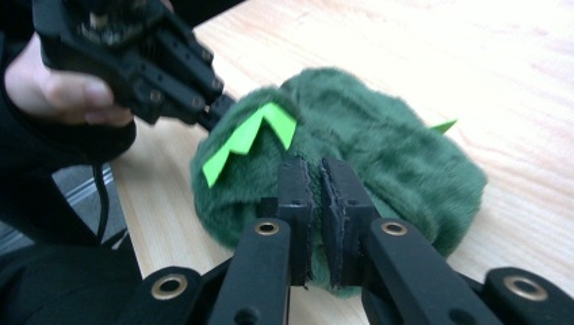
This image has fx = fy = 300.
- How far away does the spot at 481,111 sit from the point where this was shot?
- ~23.6 cm
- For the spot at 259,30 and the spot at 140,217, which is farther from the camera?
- the spot at 259,30
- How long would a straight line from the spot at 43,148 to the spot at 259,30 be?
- ~31.3 cm
